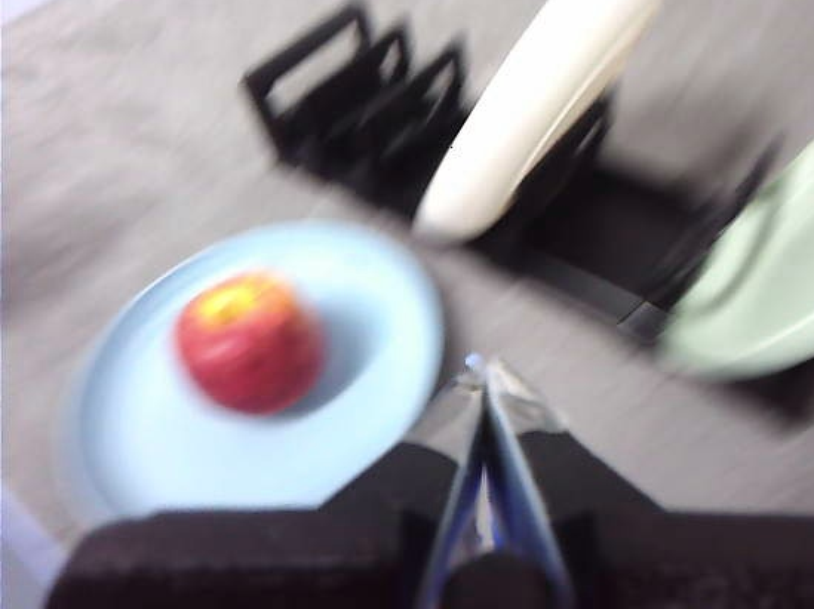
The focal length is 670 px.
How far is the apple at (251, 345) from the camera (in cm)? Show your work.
True size ≈ 7.4 cm
Edges: (204, 291), (297, 398)
Size in pixels = √((297 - 204)² + (398 - 291)²) = 142 px
Distance from the camera = focal length · true size / size in pixels = 670 · 7.4 / 142 = 34.9 cm
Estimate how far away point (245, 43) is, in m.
0.626
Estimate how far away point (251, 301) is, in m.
0.335
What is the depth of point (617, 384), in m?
0.365
